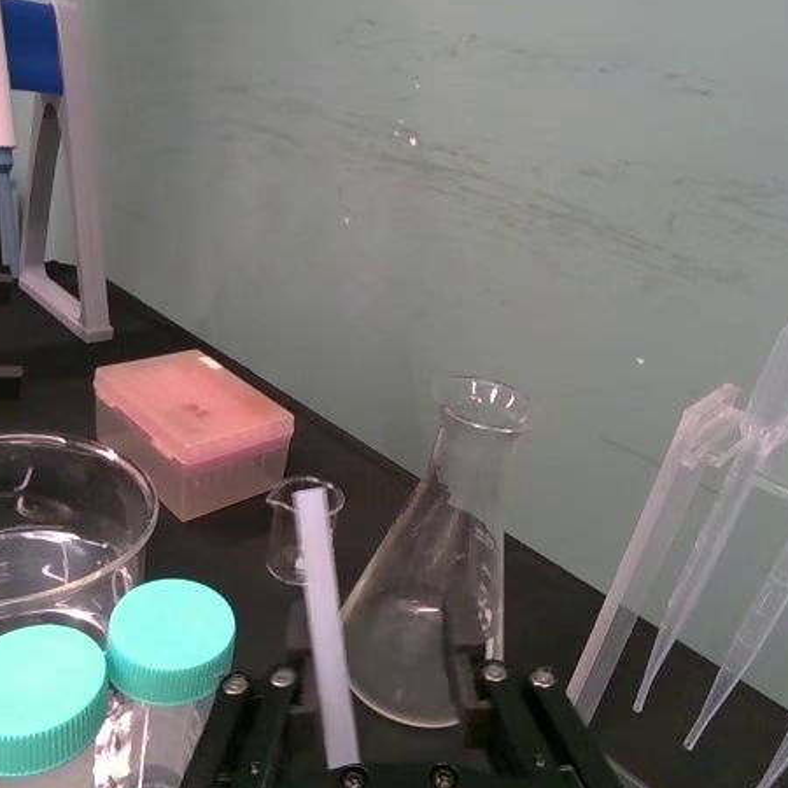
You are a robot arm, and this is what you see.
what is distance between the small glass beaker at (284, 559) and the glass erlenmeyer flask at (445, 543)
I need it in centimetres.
It comes to 12.3 cm.
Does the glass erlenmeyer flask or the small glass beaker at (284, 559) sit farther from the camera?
The small glass beaker, by depth.
